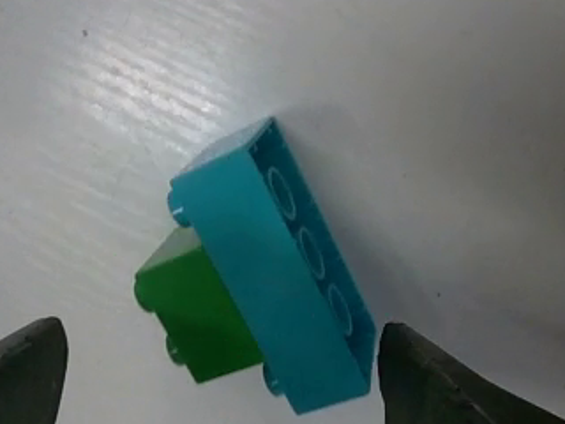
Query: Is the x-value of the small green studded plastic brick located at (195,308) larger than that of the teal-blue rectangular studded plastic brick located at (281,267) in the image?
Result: no
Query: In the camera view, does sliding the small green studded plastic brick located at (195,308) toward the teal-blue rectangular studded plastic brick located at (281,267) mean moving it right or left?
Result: right
